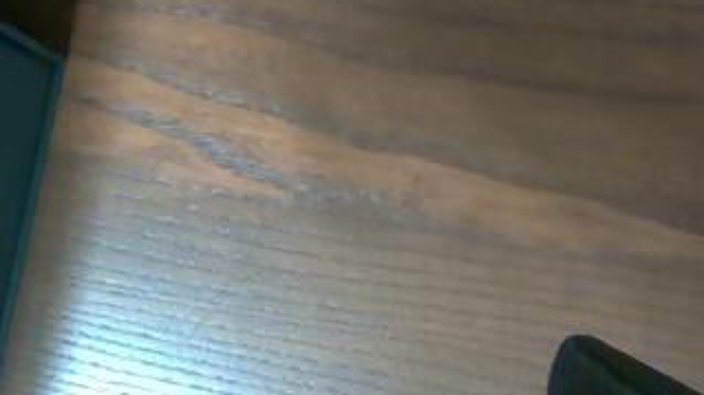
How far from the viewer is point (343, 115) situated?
0.223 metres

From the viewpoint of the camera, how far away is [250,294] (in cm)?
22.2

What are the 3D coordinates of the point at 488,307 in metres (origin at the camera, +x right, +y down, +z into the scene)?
(0.038, 0.032, 0.225)

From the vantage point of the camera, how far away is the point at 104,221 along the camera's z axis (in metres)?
0.219

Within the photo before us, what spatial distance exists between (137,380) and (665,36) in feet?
0.619

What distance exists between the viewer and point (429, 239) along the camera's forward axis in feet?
0.736

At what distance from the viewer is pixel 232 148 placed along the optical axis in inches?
8.70

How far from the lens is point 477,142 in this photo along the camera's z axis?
225mm

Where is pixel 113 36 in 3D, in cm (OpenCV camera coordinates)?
(-7.6, -5.2, 21.9)

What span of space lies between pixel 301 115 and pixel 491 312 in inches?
3.16

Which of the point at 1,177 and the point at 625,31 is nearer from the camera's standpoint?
the point at 1,177

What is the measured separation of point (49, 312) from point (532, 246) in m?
0.149

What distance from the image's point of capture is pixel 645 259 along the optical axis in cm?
22.8

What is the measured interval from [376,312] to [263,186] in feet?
0.165

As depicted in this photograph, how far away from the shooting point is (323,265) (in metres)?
0.223

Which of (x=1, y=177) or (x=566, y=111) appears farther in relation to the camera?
(x=566, y=111)

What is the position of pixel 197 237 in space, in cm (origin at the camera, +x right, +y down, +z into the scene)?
(-4.8, 1.3, 22.1)

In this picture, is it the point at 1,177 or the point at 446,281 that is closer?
the point at 1,177

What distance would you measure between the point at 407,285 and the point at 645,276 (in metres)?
0.067

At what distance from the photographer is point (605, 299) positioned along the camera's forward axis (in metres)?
0.227

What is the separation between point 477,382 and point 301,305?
0.055m
